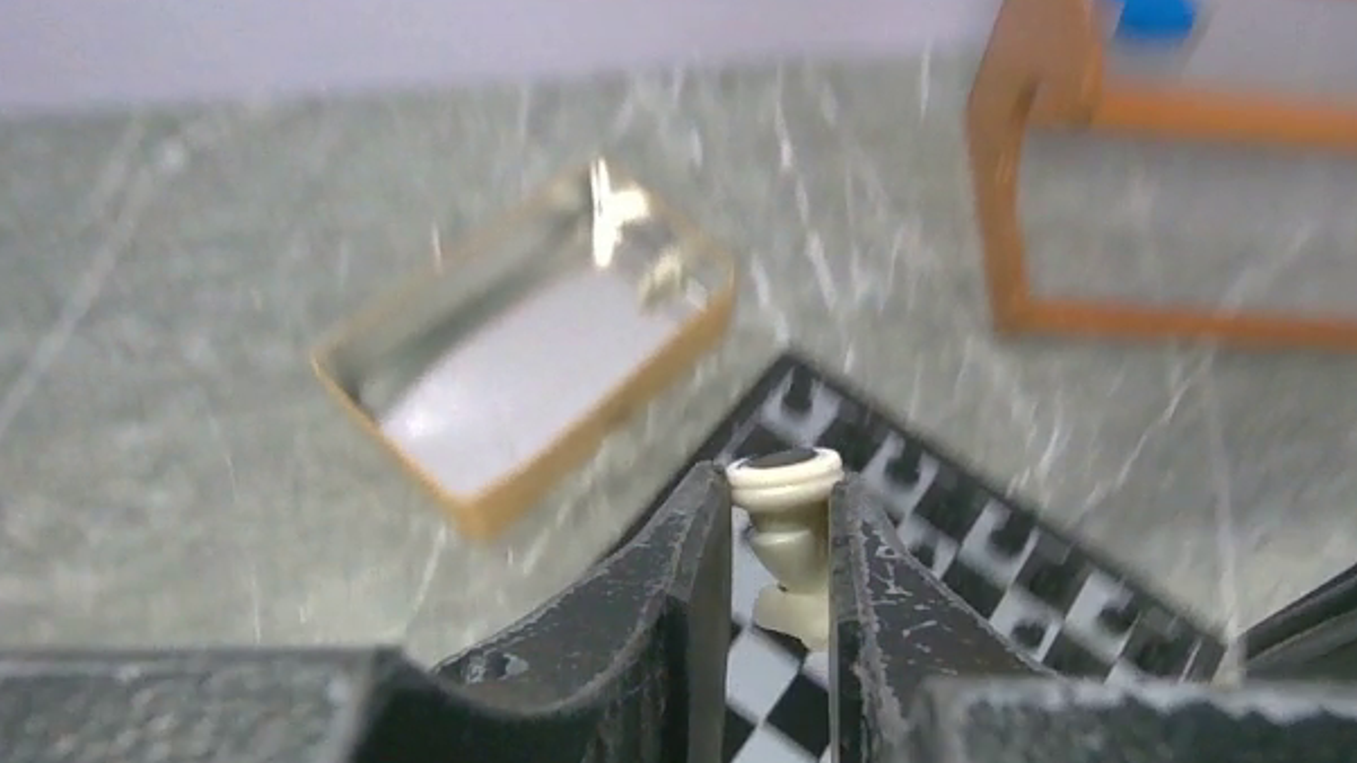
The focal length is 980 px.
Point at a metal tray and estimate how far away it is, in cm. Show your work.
Pixel: (495, 364)
Opposite edges: (393, 451), (676, 215)
Size in the image = sqrt((676 - 393)^2 + (451 - 215)^2) = 368 px
Real size: about 21.1 cm
Distance from the camera = focal length * real size / size in the image = 980 * 21.1 / 368 = 56.2 cm
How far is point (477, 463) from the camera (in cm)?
50.5
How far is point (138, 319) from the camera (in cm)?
52.0
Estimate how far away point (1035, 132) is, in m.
0.68
